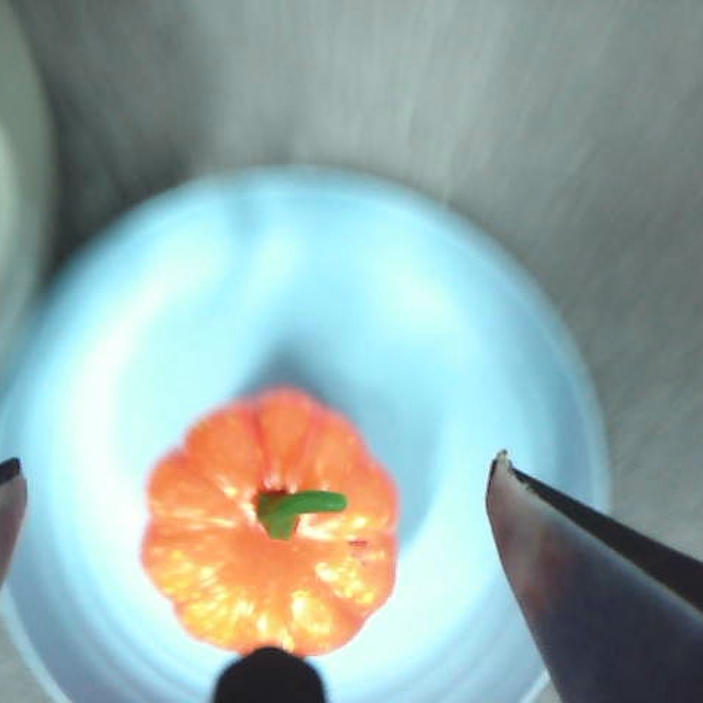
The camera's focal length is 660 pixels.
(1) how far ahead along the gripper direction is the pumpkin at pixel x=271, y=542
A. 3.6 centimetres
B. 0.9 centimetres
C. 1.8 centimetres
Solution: A
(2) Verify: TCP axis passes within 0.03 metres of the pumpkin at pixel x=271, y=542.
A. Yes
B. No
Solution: B
